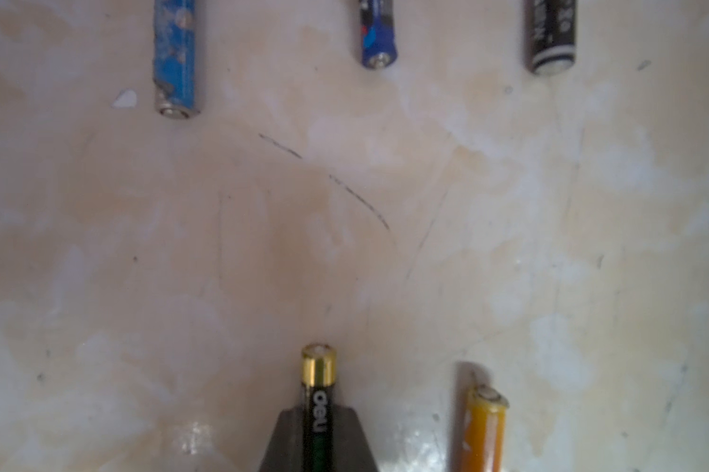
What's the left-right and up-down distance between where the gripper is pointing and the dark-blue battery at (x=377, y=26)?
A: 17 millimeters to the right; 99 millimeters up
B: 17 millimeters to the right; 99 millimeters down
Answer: A
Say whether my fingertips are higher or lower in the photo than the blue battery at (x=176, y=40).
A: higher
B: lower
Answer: B
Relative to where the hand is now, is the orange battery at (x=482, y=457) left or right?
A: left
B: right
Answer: B
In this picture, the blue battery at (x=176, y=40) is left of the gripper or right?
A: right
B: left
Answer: B
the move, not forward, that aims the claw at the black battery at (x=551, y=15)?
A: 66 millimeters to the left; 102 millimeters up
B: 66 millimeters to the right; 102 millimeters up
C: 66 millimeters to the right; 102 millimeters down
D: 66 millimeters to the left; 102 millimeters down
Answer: B
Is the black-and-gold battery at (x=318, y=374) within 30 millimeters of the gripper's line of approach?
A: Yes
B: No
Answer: A
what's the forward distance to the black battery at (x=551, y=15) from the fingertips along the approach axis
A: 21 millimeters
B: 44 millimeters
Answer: B
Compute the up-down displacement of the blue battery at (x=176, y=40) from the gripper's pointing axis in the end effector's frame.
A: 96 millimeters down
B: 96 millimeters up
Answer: B
